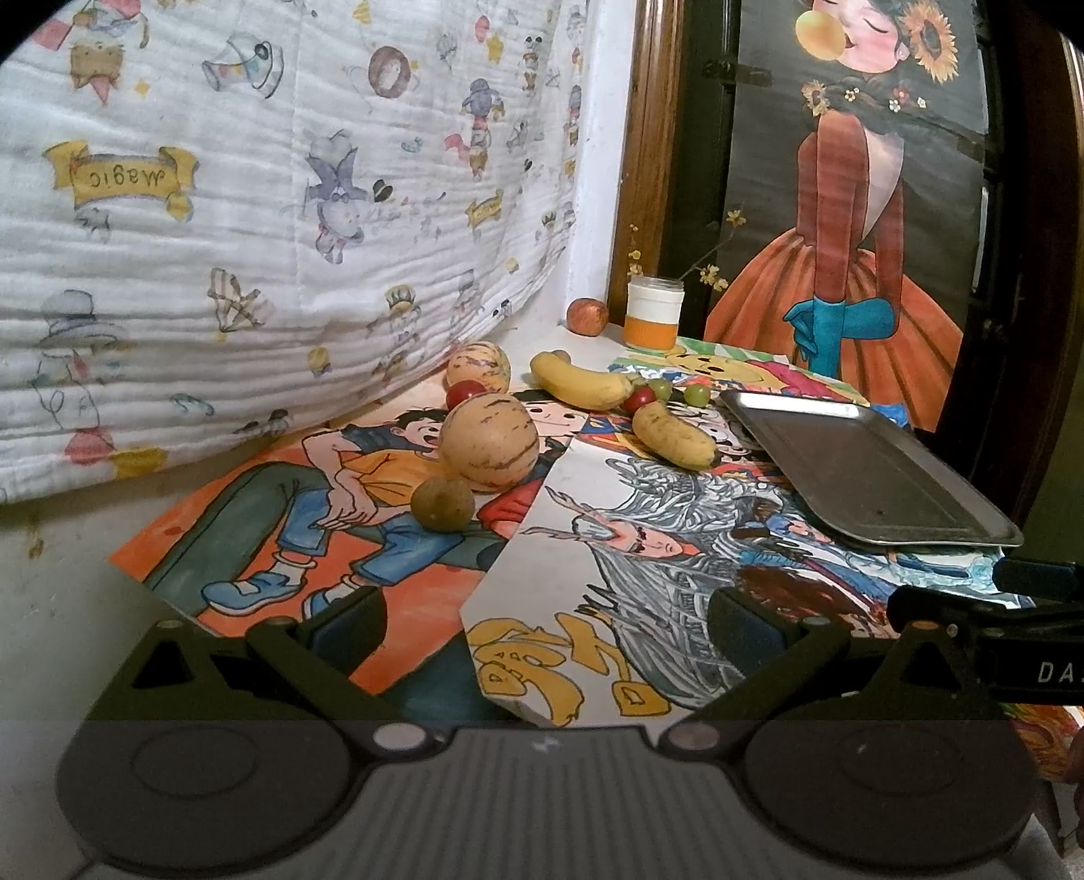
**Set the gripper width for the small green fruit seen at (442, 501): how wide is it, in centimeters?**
2.9cm

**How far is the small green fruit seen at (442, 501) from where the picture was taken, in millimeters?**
218mm

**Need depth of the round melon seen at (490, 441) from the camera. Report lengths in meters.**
0.245m

